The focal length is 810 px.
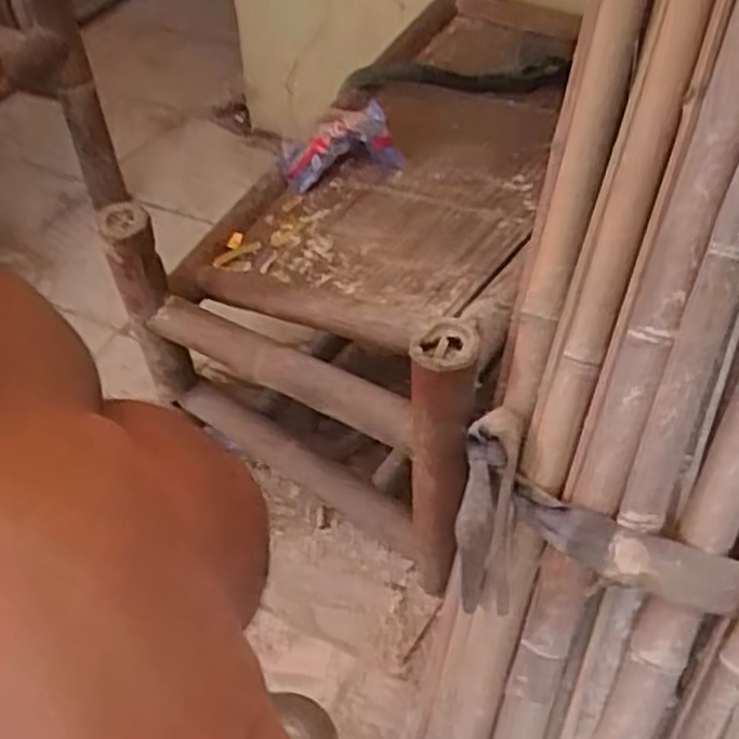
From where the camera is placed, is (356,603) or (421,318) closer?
(421,318)

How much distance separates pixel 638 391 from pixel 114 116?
5.237 feet

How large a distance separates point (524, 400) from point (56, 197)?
136.1 centimetres

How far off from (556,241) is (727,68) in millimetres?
193

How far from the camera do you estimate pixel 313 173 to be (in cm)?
107.0

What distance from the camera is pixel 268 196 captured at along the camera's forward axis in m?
1.024

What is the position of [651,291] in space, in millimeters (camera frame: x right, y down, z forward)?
(204, -56, 594)

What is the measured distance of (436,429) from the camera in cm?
78.2

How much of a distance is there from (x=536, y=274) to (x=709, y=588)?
0.293m

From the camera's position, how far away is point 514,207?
91.4 cm

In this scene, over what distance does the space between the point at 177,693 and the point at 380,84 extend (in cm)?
105.8

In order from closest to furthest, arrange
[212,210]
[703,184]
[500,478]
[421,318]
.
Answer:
[703,184]
[500,478]
[421,318]
[212,210]

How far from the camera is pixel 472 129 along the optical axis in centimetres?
98.7

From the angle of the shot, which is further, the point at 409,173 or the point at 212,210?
the point at 212,210

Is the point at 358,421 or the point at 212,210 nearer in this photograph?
the point at 358,421

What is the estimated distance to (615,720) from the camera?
656 millimetres

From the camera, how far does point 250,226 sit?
3.406 feet

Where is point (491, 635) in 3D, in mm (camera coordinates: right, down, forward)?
(108, 235, 710)

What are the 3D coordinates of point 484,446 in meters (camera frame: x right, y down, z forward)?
(0.100, 0.067, 0.706)

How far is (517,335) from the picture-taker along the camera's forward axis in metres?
0.723

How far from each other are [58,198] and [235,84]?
0.608 m

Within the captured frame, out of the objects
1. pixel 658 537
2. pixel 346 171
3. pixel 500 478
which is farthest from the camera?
pixel 346 171

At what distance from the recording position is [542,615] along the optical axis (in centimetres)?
66.8
